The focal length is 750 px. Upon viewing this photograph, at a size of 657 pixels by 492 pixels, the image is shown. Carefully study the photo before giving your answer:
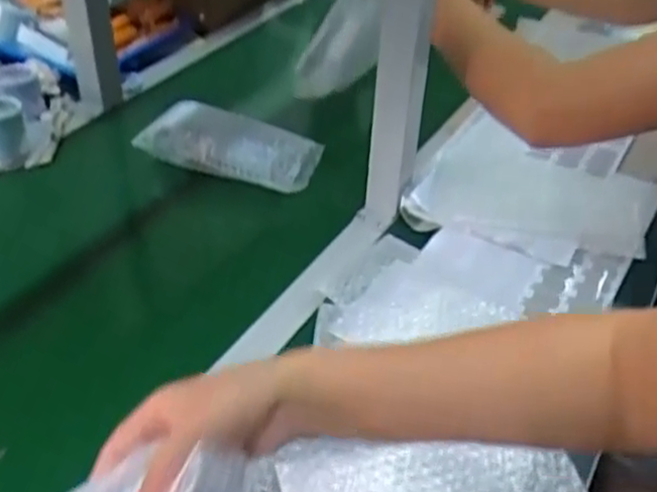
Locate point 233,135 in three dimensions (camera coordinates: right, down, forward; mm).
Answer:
(-116, -135, 925)

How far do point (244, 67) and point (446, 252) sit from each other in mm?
718

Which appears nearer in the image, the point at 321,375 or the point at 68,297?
the point at 321,375

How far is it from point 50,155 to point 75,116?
12.1cm

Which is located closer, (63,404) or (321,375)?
(321,375)

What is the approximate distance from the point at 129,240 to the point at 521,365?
3.362ft

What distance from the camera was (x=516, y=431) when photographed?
0.40m

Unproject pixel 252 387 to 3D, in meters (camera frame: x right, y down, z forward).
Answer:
(-0.040, 0.076, 0.405)

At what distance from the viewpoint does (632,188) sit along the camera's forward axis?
3.185ft

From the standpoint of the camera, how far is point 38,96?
1035 millimetres

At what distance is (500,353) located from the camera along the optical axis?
39.6 centimetres

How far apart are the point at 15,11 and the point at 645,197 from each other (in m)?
0.96

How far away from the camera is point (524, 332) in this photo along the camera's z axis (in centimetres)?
39.9

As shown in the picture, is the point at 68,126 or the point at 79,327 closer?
the point at 68,126

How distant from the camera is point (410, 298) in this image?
28.17 inches

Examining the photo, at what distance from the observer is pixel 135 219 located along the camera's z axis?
1.28 metres

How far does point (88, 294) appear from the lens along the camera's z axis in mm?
1347

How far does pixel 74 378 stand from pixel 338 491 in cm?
98.1

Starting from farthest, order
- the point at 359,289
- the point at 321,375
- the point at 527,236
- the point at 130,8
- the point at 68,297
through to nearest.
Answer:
the point at 68,297
the point at 130,8
the point at 527,236
the point at 359,289
the point at 321,375

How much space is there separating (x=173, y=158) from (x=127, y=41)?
1.178ft

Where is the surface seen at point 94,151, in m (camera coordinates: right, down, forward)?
(-0.347, -0.140, 1.134)

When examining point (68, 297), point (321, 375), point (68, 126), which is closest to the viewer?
point (321, 375)

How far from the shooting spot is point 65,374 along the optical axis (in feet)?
4.56
